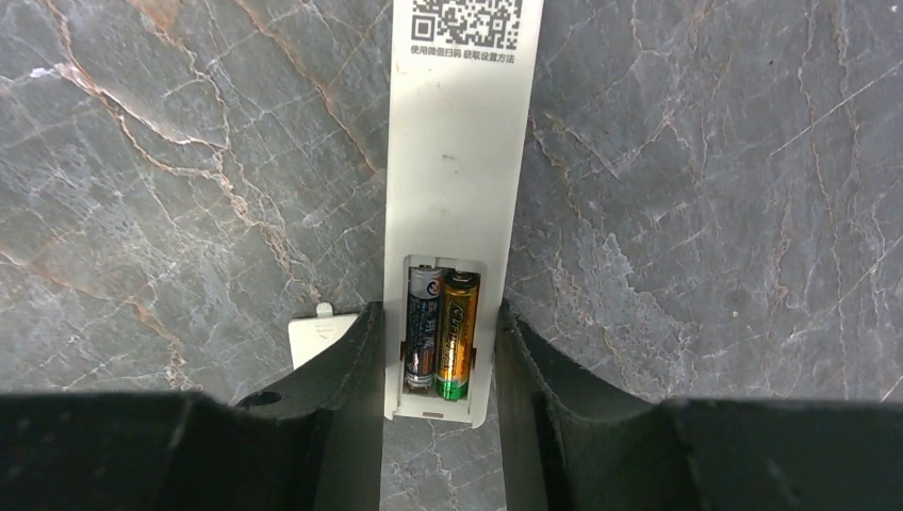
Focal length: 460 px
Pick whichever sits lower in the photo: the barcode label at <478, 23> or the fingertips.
The fingertips
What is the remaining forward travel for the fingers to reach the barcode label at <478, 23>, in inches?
Approx. 1.2 inches
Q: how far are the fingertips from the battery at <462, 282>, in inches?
Approx. 0.7 inches
